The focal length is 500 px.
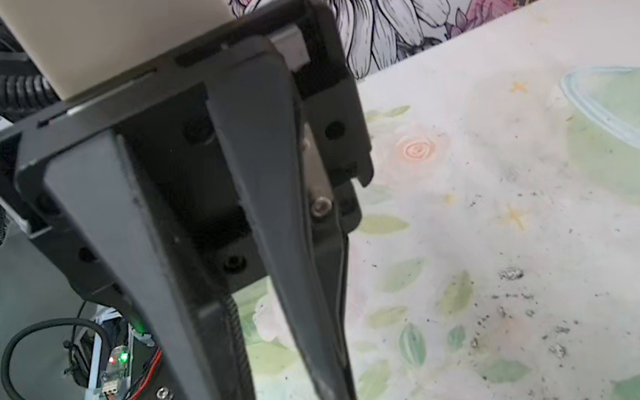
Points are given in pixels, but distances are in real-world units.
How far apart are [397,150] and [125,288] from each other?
17.84 inches

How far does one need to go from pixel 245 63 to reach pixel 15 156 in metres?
0.07

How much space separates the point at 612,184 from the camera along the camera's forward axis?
41.0 cm

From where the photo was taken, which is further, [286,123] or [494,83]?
[494,83]

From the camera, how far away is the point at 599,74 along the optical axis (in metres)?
0.52

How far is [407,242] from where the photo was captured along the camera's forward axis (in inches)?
17.28

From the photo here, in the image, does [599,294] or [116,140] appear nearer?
[116,140]

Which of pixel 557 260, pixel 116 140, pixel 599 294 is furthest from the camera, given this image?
pixel 557 260

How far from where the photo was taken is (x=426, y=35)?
71.6 cm

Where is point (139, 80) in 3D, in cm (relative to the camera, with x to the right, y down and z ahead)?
(-4.7, -2.9, 13.6)

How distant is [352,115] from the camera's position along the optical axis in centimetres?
16.2

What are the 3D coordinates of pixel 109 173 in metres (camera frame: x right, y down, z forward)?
(-0.049, -0.005, 0.119)

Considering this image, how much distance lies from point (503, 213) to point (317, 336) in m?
0.37

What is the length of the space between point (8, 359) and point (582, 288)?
505 millimetres

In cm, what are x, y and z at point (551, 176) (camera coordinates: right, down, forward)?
(20.7, -1.8, 43.8)

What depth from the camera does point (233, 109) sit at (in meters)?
0.12

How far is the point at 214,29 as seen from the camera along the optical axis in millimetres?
138

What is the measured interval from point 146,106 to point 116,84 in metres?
0.01

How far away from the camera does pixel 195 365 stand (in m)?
0.10

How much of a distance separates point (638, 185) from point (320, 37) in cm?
36.6

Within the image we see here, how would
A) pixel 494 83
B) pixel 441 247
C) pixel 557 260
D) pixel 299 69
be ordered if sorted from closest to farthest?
pixel 299 69
pixel 557 260
pixel 441 247
pixel 494 83

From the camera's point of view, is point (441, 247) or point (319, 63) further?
point (441, 247)

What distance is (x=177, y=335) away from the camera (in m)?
0.10
